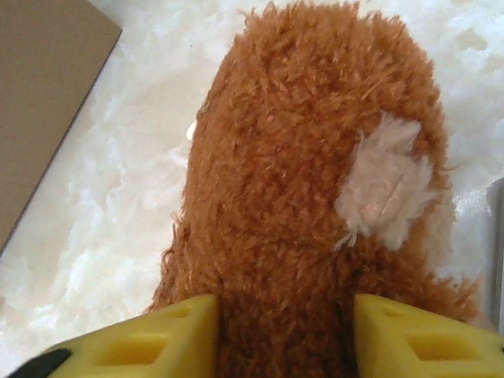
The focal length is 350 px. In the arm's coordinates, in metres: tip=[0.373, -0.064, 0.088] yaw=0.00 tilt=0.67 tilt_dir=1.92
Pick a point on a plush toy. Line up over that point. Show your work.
Plush toy: at (311, 183)
Spot straight below the gripper: (286, 312)
Offset right in the picture ≈ 0.009 m
Offset up in the picture ≈ 0.033 m
Picture right, in the arm's axes = (cos(yaw), sin(yaw)) = (cos(0.00), sin(0.00)) = (1.000, 0.000)
Picture up, in the arm's axes = (-sin(yaw), cos(yaw)) = (0.000, 1.000)
Move = offset right · picture right + offset up · picture up = 0.009 · (1.000, 0.000) + 0.033 · (0.000, 1.000) = (0.009, 0.033) m
Goal = tip + move = (0.373, -0.064) + (0.009, 0.033) = (0.382, -0.031) m
Length of the move = √(0.009² + 0.033²) = 0.034 m
Lined up before the move (within 0.02 m)? 0.034 ≥ 0.02, so no
